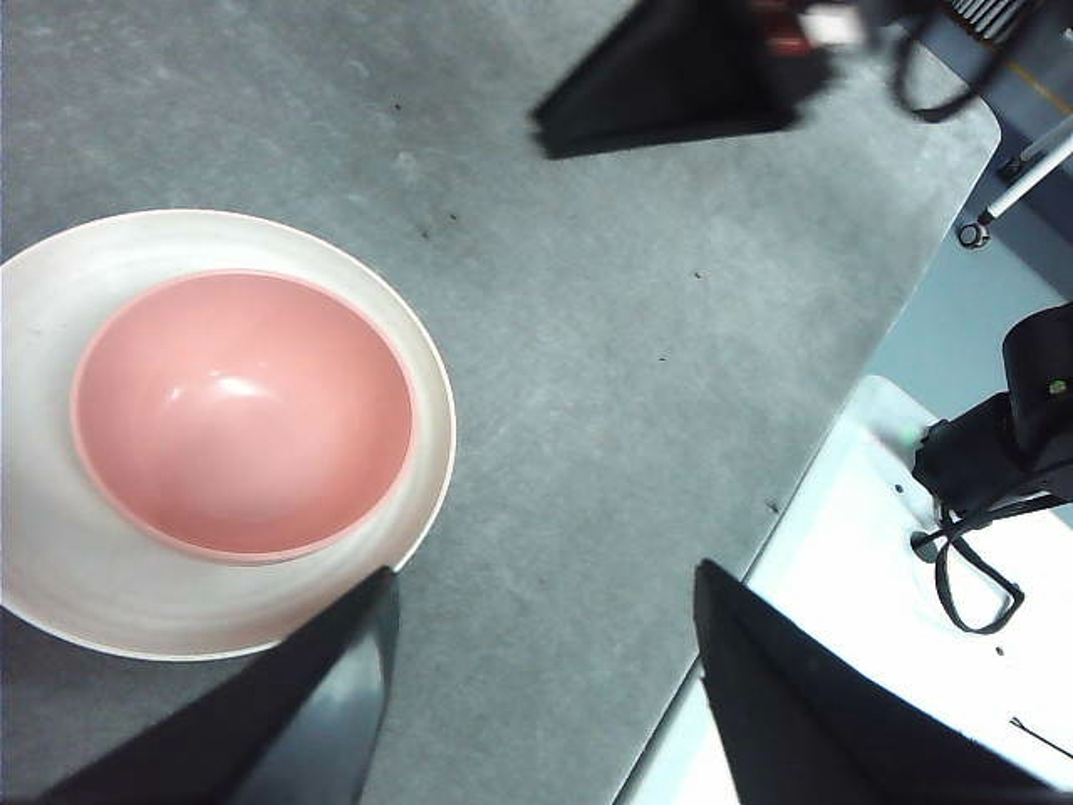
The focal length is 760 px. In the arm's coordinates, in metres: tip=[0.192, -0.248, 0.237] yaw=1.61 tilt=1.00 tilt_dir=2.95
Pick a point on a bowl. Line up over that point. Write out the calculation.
Bowl: pixel (243, 406)
Spot straight below the gripper: (368, 783)
Error right in the image ≈ -0.075 m
Error up in the image ≈ 0.144 m
Image right, in the arm's axes = (cos(yaw), sin(yaw)) = (cos(1.61), sin(1.61)) = (-0.039, 0.999)
Image up, in the arm's axes = (-sin(yaw), cos(yaw)) = (-0.999, -0.039)
Move = error right × image right + error up × image up = -0.075 × (-0.039, 0.999) + 0.144 × (-0.999, -0.039) = (-0.141, -0.081) m
New position = tip + move = (0.192, -0.248) + (-0.141, -0.081) = (0.051, -0.329) m
Distance to move = √((-0.141)² + (-0.081)²) = 0.163 m
Lined up to begin with (within 0.02 m)? 0.163 ≥ 0.02, so no
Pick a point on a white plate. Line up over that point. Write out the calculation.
White plate: pixel (88, 577)
Spot straight below the gripper: (368, 783)
Error right in the image ≈ -0.104 m
Error up in the image ≈ 0.050 m
Image right, in the arm's axes = (cos(yaw), sin(yaw)) = (cos(1.61), sin(1.61)) = (-0.039, 0.999)
Image up, in the arm's axes = (-sin(yaw), cos(yaw)) = (-0.999, -0.039)
Move = error right × image right + error up × image up = -0.104 × (-0.039, 0.999) + 0.050 × (-0.999, -0.039) = (-0.046, -0.106) m
New position = tip + move = (0.192, -0.248) + (-0.046, -0.106) = (0.146, -0.354) m
Distance to move = √((-0.046)² + (-0.106)²) = 0.116 m
Lined up to begin with (within 0.02 m)? 0.116 ≥ 0.02, so no
